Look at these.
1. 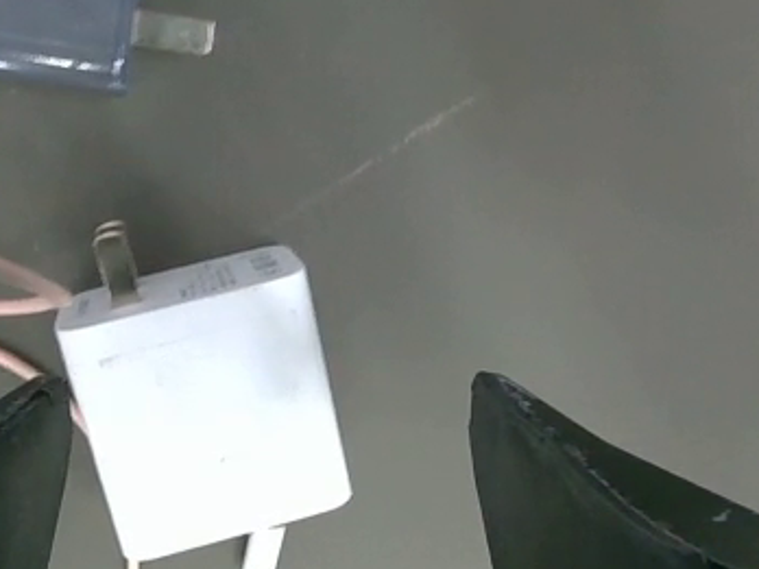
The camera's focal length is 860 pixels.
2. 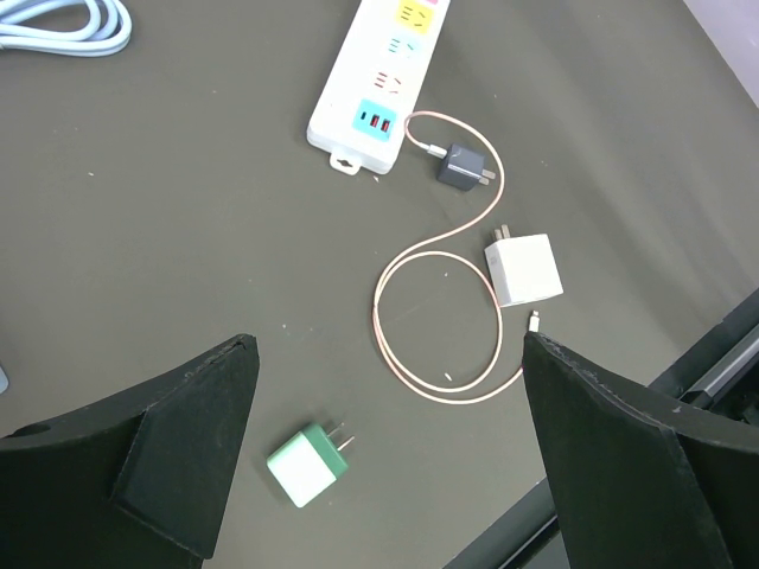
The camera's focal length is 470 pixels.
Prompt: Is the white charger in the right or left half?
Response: Right

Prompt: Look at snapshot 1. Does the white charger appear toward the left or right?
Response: Left

